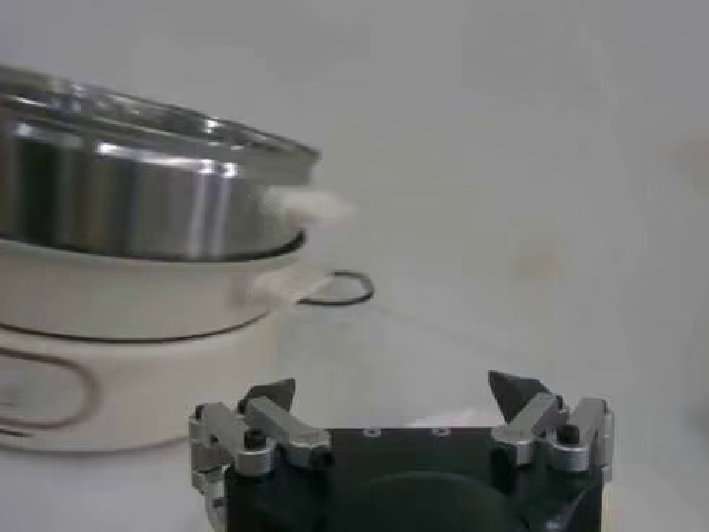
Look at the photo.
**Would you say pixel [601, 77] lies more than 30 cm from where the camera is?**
yes

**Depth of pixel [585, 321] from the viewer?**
The depth is 58.8 cm.

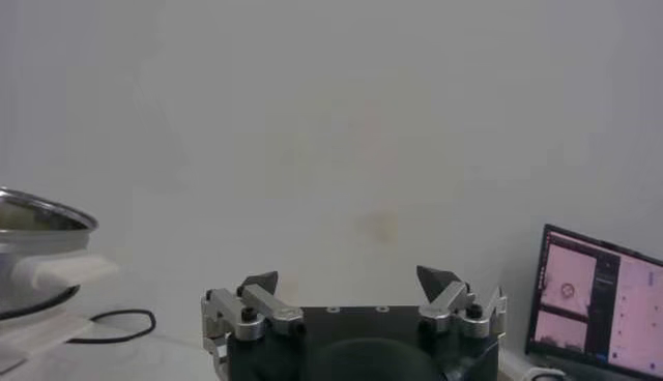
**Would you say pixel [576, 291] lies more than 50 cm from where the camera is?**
yes

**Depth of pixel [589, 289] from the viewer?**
The depth is 67.7 cm.

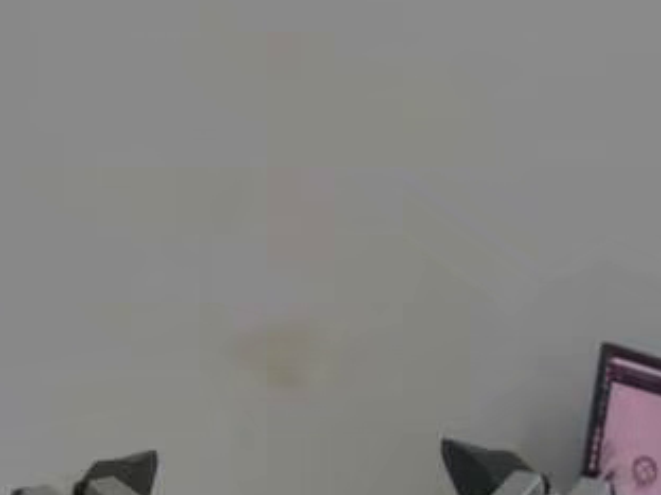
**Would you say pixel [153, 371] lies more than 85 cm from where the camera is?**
no

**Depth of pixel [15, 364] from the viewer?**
The depth is 63.2 cm.

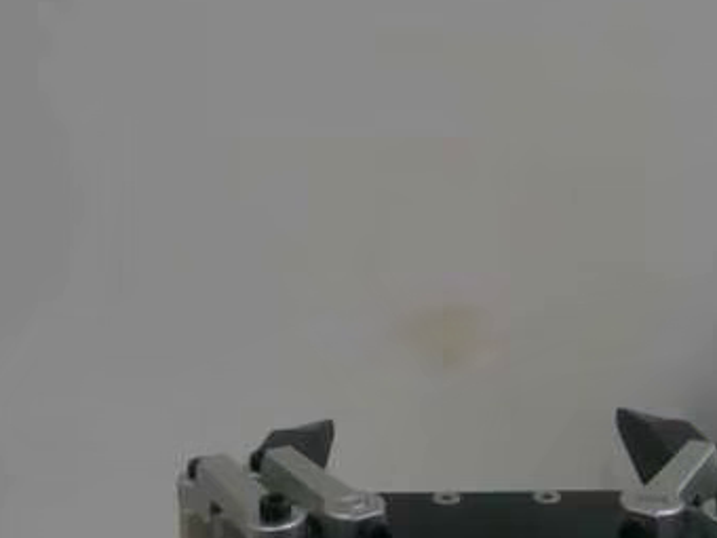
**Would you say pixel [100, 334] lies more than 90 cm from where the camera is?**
no

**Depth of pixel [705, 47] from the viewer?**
The depth is 72.9 cm.

